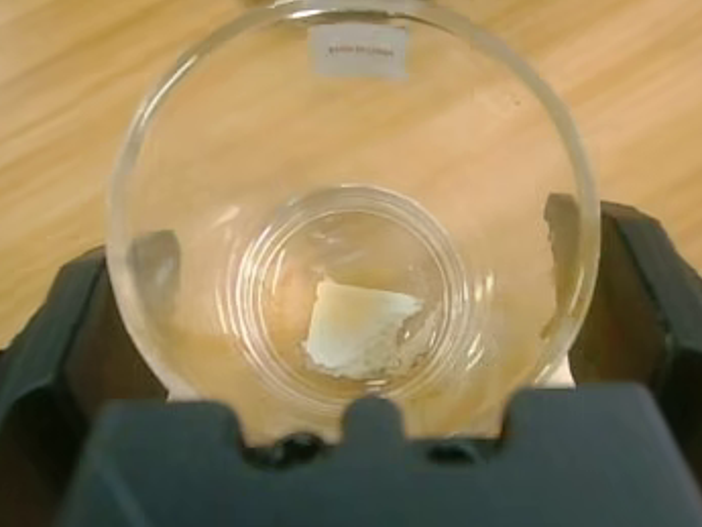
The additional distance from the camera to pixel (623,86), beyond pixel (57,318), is 4 in.
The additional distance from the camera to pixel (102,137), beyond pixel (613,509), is 5 in.
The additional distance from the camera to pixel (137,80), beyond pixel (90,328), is 4 in.
